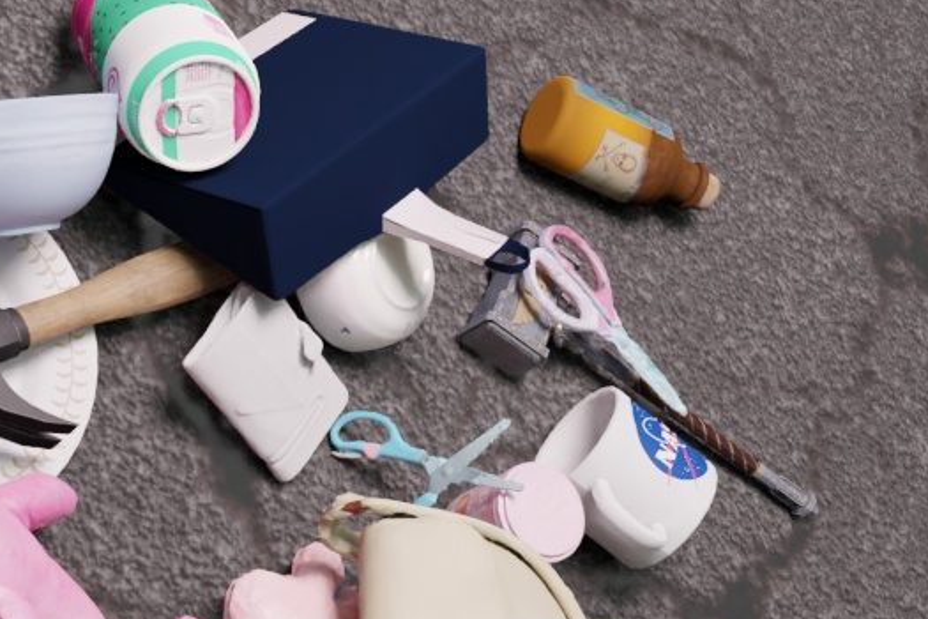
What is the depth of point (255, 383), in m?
1.011
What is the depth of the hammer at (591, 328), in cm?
119.1
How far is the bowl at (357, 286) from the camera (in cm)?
108.3
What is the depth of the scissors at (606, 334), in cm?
115.1
